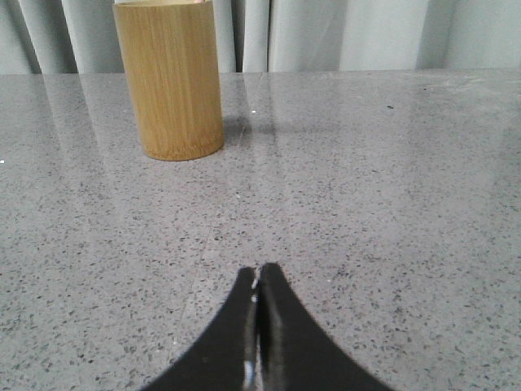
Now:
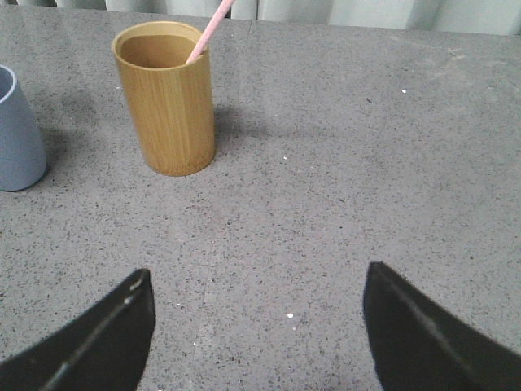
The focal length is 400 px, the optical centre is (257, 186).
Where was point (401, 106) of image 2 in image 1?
[427, 109]
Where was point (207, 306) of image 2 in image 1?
[206, 262]
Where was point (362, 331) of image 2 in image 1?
[430, 280]
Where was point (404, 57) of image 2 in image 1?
[420, 82]
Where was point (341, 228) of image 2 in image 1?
[379, 191]
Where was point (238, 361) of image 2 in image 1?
hidden
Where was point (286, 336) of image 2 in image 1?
[318, 288]
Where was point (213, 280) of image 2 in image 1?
[216, 239]
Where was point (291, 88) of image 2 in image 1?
[305, 104]
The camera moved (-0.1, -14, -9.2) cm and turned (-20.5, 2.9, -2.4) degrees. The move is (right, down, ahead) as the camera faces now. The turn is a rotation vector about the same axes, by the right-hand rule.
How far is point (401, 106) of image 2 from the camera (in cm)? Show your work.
In image 1: (427, 109)
Lens distortion: small
Without the rotation = (427, 109) rotated by (20.5, -2.9, 2.4) degrees = (433, -46)
Parallax in y = -46 - 106 = -152 px
Pixels from centre = -46 - 186 = -232 px
Depth = (focal length · move down - pixels from centre · move ahead) / parallax = (400 · (-14) - (-232) · (-9.2)) / (-152) = (-5600 - 2134.4) / (-152) = -7734.4 / (-152) = 50.9 cm
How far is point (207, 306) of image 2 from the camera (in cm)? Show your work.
In image 1: (206, 262)
Lens distortion: small
Without the rotation = (206, 262) rotated by (20.5, -2.9, 2.4) degrees = (185, 115)
Parallax in y = 115 - 306 = -191 px
Pixels from centre = 115 - 186 = -71 px
Depth = (focal length · move down - pixels from centre · move ahead) / parallax = (400 · (-14) - (-71) · (-9.2)) / (-191) = (-5600 - 653.2) / (-191) = -6253.2 / (-191) = 32.7 cm
